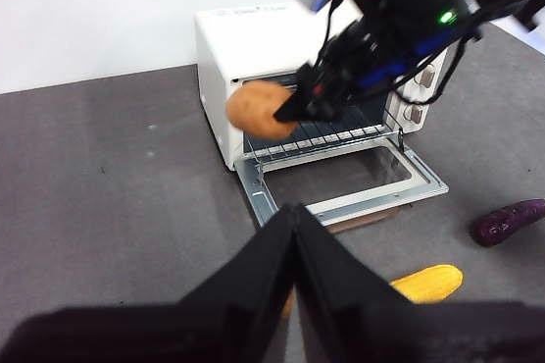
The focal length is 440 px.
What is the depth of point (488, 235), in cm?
62.8
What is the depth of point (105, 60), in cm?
90.2
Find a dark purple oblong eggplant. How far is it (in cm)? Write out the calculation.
Location: (493, 228)
Endpoints: (508, 205), (519, 227)
Apparent span = sqrt((519 - 508)^2 + (227 - 205)^2) = 25 px
Real span ≈ 3.4 cm
Depth = focal length * real span / apparent span = 440 * 3.4 / 25 = 59.8 cm
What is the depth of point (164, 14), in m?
0.891
